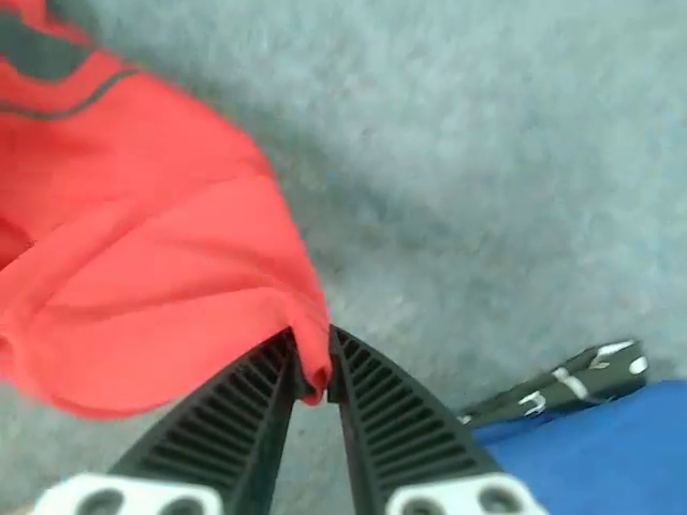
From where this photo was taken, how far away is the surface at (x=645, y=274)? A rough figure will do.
348 mm
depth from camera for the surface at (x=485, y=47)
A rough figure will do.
312 mm
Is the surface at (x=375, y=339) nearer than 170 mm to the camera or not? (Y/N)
N
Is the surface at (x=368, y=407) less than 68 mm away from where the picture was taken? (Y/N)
N
